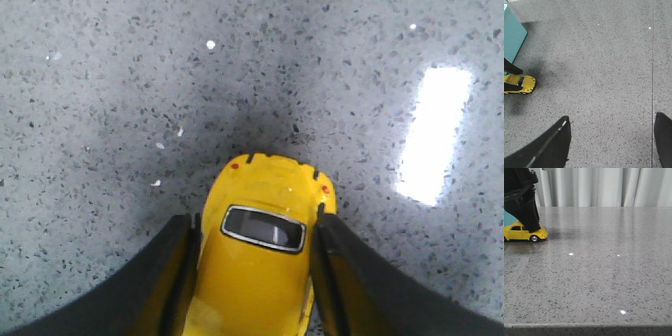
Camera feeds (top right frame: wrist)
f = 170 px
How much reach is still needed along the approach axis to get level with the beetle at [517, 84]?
28.3 centimetres

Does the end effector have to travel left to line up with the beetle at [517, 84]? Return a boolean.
true

